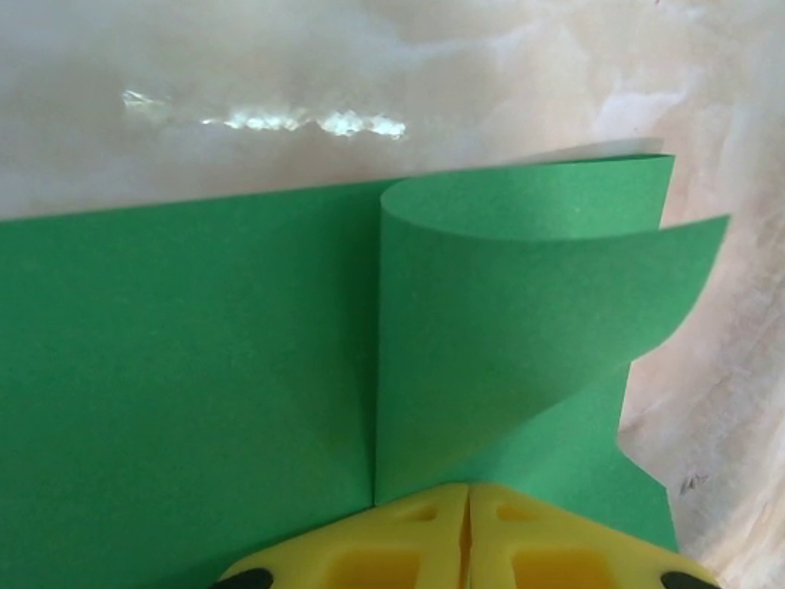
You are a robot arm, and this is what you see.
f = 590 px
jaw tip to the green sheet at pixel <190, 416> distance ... 2 in.
